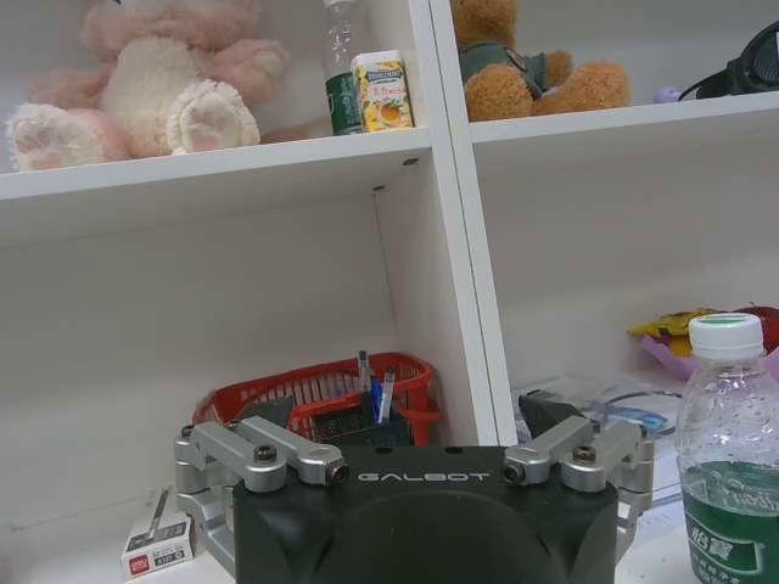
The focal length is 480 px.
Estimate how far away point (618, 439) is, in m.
0.140
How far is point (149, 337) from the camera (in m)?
0.577
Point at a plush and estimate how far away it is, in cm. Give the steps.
Location: (130, 100)
Endpoints: (31, 89), (285, 60)
Span in the image = sqrt((285 - 31)**2 + (89 - 60)**2) = 256 px
Actual span ~ 24.5 cm
Depth = focal length * actual span / span in the image = 480 * 24.5 / 256 = 45.9 cm
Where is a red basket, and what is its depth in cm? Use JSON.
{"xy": [314, 386], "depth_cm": 61.6}
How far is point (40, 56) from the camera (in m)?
0.538
